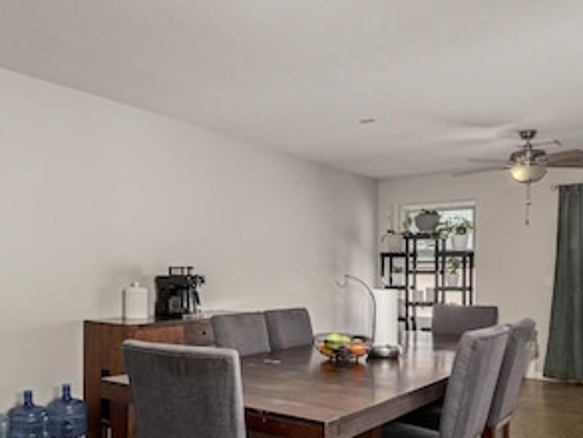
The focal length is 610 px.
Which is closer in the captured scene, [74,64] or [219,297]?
[74,64]

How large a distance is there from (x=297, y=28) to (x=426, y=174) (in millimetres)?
4968

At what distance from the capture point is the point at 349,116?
199 inches

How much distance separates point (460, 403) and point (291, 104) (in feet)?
9.22

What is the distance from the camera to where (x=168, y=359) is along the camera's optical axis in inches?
71.0

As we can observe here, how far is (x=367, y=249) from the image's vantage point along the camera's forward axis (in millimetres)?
8034

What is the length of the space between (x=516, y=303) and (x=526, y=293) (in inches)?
6.2

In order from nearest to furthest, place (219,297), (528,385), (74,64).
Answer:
1. (74,64)
2. (219,297)
3. (528,385)

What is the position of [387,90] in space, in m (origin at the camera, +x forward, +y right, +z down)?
(4.37, 0.61, -0.86)

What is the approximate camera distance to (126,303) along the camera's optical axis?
4.17 m

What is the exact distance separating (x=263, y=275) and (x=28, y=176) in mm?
2838

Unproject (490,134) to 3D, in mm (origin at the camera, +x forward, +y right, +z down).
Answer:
(5712, 1681, -711)

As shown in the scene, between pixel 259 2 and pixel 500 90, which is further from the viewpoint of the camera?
pixel 500 90

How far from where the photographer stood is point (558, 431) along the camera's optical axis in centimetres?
489

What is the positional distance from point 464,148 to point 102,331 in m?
4.02

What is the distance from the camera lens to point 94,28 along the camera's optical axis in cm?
310

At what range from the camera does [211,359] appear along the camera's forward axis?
1733mm

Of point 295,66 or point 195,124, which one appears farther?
point 195,124

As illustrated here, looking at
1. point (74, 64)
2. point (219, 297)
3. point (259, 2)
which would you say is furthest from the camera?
point (219, 297)

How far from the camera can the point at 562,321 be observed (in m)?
7.00

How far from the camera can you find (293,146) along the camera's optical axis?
20.1 feet

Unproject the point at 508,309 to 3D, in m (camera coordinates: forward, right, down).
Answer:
(7.43, 2.45, 1.07)

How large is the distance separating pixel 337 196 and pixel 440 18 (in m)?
4.23
